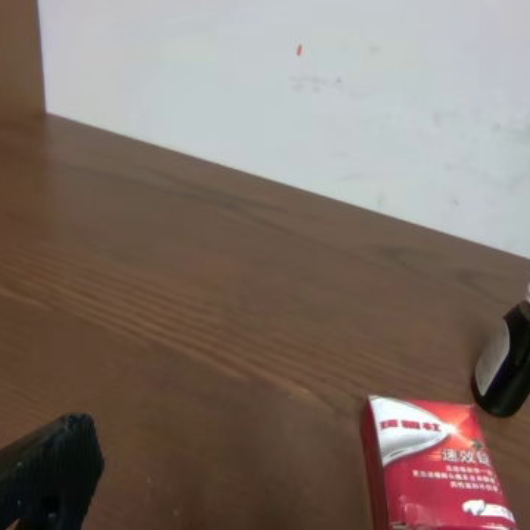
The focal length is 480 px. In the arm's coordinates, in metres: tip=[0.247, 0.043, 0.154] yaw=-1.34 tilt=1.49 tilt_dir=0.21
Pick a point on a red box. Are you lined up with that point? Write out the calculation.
Red box: pixel (439, 464)
Going straight down, the gripper lands: below the picture
Offset right in the picture ≈ 0.100 m
Offset up in the picture ≈ 0.102 m
Picture right, in the arm's axes = (cos(yaw), sin(yaw)) = (cos(-1.34), sin(-1.34)) = (0.229, -0.973)
Picture up, in the arm's axes = (-sin(yaw), cos(yaw)) = (0.973, 0.229)
Move = offset right * picture right + offset up * picture up = 0.100 * (0.229, -0.973) + 0.102 * (0.973, 0.229) = (0.122, -0.074) m
Target = tip + move = (0.247, 0.043) + (0.122, -0.074) = (0.369, -0.031) m
Length of the move = sqrt(0.122^2 + (-0.074)^2) = 0.143 m
Lined up (within 0.02 m)? 0.143 >= 0.02, so no
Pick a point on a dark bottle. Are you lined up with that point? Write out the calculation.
Dark bottle: pixel (521, 354)
Going straight down, the gripper lands: below the picture
Offset right in the picture ≈ 0.171 m
Offset up in the picture ≈ 0.186 m
Picture right, in the arm's axes = (cos(yaw), sin(yaw)) = (cos(-1.34), sin(-1.34)) = (0.229, -0.973)
Picture up, in the arm's axes = (-sin(yaw), cos(yaw)) = (0.973, 0.229)
Move = offset right * picture right + offset up * picture up = 0.171 * (0.229, -0.973) + 0.186 * (0.973, 0.229) = (0.220, -0.124) m
Target = tip + move = (0.247, 0.043) + (0.220, -0.124) = (0.467, -0.081) m
Length of the move = sqrt(0.220^2 + (-0.124)^2) = 0.253 m
Lined up (within 0.02 m)? 0.253 >= 0.02, so no
